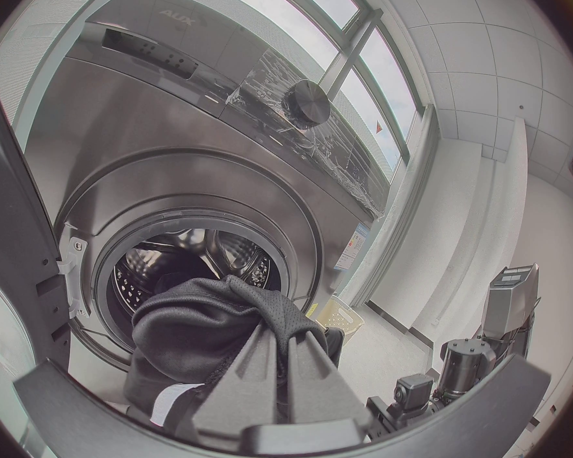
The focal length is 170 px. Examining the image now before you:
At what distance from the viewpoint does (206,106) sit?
0.133m

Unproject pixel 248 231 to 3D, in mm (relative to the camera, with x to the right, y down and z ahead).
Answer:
(-49, 4, 217)

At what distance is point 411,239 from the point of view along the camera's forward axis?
6.441 feet

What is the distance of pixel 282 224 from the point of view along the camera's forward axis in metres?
0.249

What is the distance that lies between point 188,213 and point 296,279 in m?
0.225

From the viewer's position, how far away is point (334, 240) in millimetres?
312

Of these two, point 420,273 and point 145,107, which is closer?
point 145,107

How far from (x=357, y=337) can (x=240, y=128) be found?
1.655 m

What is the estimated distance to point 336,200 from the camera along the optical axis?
0.274 metres

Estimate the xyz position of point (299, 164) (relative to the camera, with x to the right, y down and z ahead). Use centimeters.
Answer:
(1.8, -8.4, 21.2)

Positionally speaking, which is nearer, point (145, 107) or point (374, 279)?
point (145, 107)

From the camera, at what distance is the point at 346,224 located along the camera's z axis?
0.313 metres

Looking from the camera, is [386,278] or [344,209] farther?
[386,278]

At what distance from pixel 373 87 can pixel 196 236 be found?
1.797 m

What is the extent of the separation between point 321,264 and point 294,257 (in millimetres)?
69

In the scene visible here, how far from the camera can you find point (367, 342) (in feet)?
4.080

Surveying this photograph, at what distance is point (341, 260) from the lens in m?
0.352
